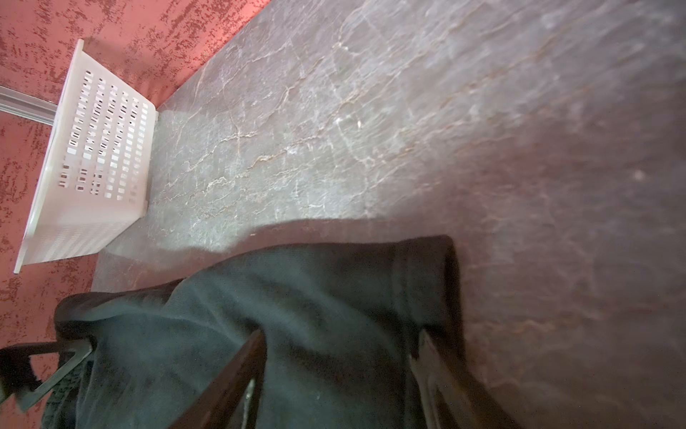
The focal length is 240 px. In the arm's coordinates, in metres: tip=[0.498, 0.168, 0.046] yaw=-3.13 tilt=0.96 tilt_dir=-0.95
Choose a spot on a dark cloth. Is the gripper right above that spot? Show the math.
Dark cloth: at (339, 302)
Spot straight below the gripper: (363, 336)
Offset right in the image ~ -0.010 m
Offset up in the image ~ 0.013 m
Image right, in the arm's axes = (cos(yaw), sin(yaw)) = (cos(-3.13), sin(-3.13)) = (-1.000, -0.012)
Image up, in the arm's axes = (-sin(yaw), cos(yaw)) = (0.012, -1.000)
Move = offset right * image right + offset up * image up = -0.010 * (-1.000, -0.012) + 0.013 * (0.012, -1.000) = (0.010, -0.013) m
New position = tip + move = (0.498, 0.168) + (0.010, -0.013) = (0.508, 0.155) m
Distance to move = sqrt(0.010**2 + (-0.013)**2) = 0.016 m
Lined up (within 0.02 m)? 0.016 < 0.02, so yes
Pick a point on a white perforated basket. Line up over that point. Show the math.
White perforated basket: at (89, 198)
Spot straight below the gripper: (363, 336)
Offset right in the image ~ -0.374 m
Offset up in the image ~ 0.120 m
Image right, in the arm's axes = (cos(yaw), sin(yaw)) = (cos(-3.13), sin(-3.13)) = (-1.000, -0.012)
Image up, in the arm's axes = (-sin(yaw), cos(yaw)) = (0.012, -1.000)
Move = offset right * image right + offset up * image up = -0.374 * (-1.000, -0.012) + 0.120 * (0.012, -1.000) = (0.375, -0.116) m
New position = tip + move = (0.498, 0.168) + (0.375, -0.116) = (0.873, 0.052) m
Distance to move = sqrt(0.375**2 + (-0.116)**2) = 0.393 m
Already lined up (within 0.02 m)? 0.393 >= 0.02, so no
